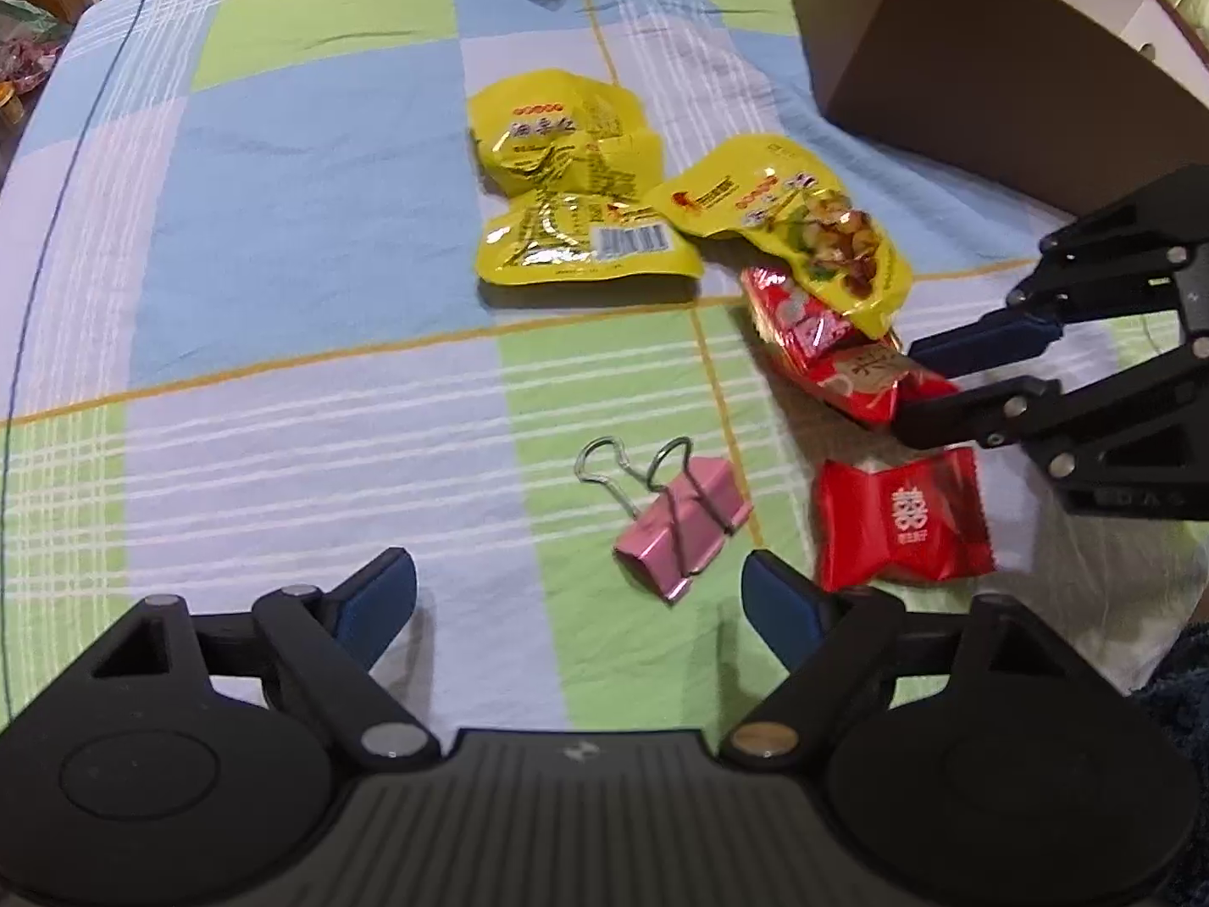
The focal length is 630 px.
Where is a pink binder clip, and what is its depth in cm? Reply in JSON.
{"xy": [669, 541], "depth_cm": 18.5}
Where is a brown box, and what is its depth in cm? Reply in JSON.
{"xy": [966, 28], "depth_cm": 19.5}
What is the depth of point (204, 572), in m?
0.176
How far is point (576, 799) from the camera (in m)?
0.052
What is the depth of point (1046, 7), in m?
0.168
